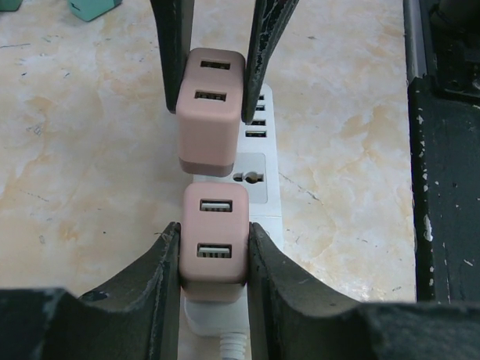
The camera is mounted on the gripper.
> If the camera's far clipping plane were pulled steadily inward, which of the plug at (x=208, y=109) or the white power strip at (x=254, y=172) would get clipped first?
The white power strip
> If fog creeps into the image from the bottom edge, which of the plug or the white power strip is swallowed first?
The white power strip
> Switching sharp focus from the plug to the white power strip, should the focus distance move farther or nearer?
Farther
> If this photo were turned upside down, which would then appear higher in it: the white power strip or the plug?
The white power strip
